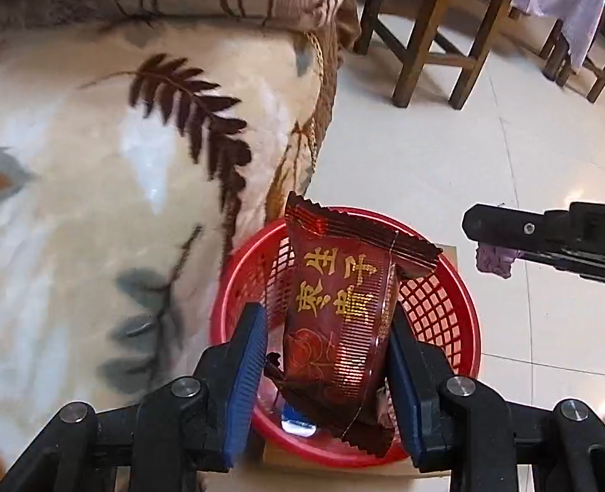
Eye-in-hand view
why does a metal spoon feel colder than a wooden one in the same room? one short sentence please metal conducts heat away from your hand faster than wood does.
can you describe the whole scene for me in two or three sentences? a black gripper with blue pads is holding a shiny dark red packet with gold chinese characters over a red plastic basket. on the left there's a cream blanket with a leaf pattern, and pale floor tiles cover the right side. wooden stool or chair legs stand in the background, and part of another black gripper pokes in from the right.
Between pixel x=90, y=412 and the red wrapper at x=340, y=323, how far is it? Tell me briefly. The segment joining the red wrapper at x=340, y=323 and pixel x=90, y=412 has a length of 6.5 cm.
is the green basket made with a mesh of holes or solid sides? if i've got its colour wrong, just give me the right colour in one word red
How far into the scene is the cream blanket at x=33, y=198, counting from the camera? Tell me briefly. The cream blanket at x=33, y=198 is at a depth of 16.9 cm.
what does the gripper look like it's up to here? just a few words dropping a wrapper into a basket
